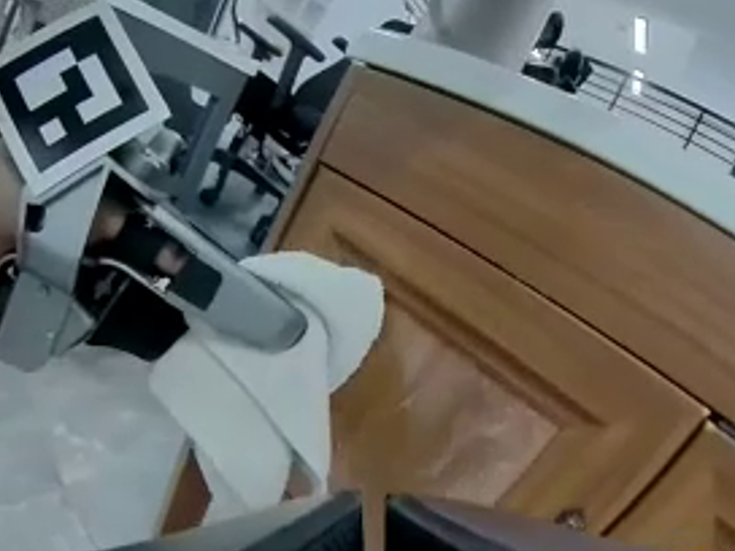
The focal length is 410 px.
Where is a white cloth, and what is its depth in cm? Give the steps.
Pixel: (252, 414)
Endpoints: (167, 353), (328, 408)
Size in the image = √((328 − 167)² + (408 − 353)²) = 170 px
Real size ≈ 9.3 cm
Distance from the camera = focal length × real size / size in the image = 410 × 9.3 / 170 = 22.4 cm
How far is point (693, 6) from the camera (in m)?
4.659
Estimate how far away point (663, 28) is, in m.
5.282
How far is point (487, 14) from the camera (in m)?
0.251
